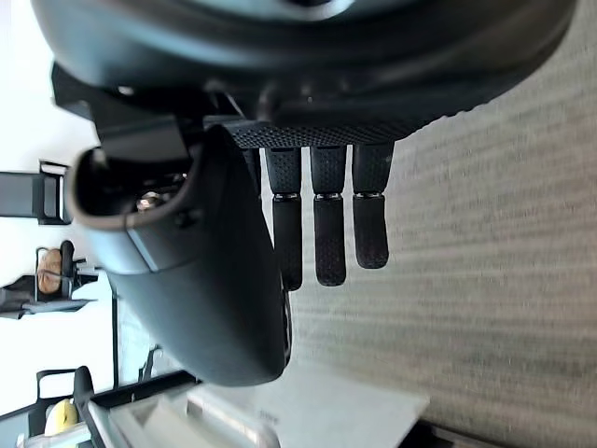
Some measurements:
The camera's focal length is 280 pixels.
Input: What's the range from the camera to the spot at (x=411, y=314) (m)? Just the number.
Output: 0.689
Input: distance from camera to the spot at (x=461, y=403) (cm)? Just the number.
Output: 60.6
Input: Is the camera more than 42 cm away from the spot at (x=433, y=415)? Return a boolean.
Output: true
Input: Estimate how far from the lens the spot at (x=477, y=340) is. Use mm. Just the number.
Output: 583
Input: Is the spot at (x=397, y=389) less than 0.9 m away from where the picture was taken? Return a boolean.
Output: true
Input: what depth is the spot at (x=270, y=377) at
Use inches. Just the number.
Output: 3.3
